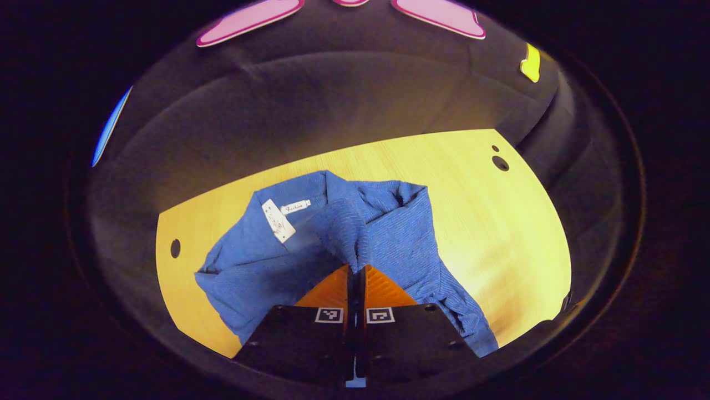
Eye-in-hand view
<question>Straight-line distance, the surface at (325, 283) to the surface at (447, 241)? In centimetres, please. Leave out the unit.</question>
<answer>24</answer>
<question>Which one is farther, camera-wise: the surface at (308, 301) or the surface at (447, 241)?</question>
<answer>surface at (447, 241)</answer>
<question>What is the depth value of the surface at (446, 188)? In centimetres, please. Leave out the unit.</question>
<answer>32</answer>
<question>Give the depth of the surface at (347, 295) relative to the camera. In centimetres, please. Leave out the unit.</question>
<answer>10</answer>
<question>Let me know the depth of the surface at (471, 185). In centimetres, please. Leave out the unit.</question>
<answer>32</answer>
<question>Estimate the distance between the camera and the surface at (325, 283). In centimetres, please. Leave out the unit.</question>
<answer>11</answer>
